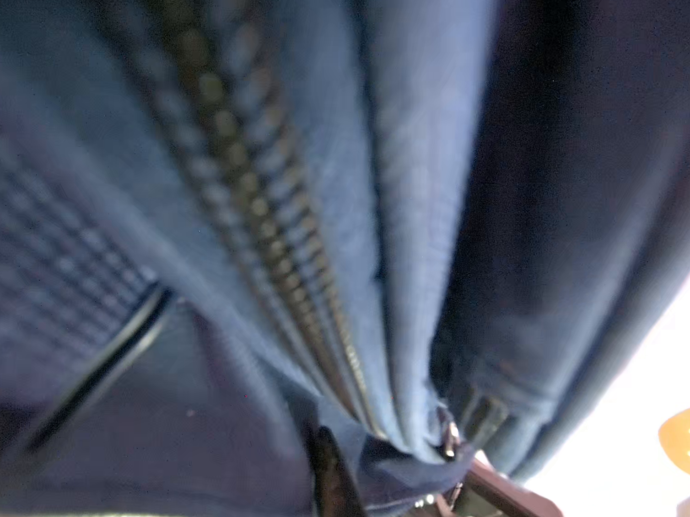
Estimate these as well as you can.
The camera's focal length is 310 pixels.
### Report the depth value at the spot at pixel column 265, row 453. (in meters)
0.075 m, roughly.

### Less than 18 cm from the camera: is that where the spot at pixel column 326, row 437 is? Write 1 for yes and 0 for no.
1

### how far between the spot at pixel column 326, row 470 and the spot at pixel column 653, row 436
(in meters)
Looks like 0.701 m.

